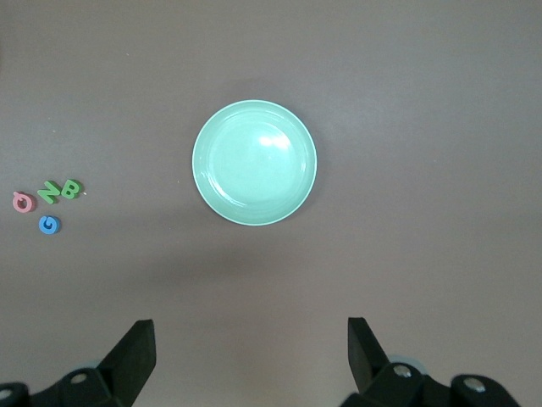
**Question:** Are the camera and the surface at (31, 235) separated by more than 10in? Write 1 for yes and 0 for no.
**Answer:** 1

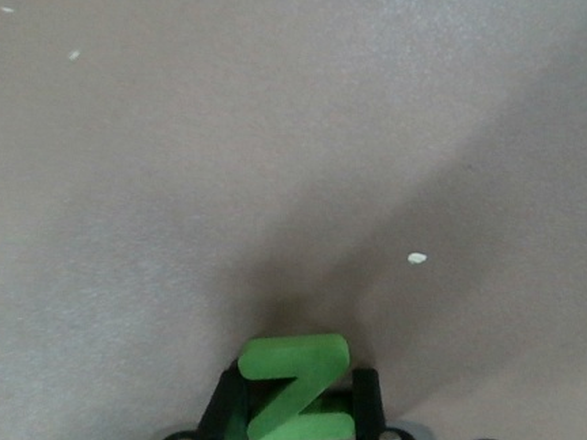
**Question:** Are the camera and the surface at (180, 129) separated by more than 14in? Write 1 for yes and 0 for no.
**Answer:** 0

